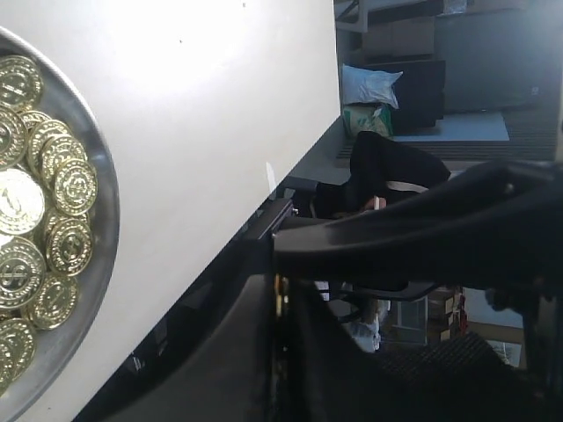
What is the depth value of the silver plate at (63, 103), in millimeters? ~245 millimeters
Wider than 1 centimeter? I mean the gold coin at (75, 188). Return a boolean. true
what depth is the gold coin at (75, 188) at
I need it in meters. ~0.254 meters
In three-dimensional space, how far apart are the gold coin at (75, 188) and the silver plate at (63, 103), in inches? ~1.9 inches
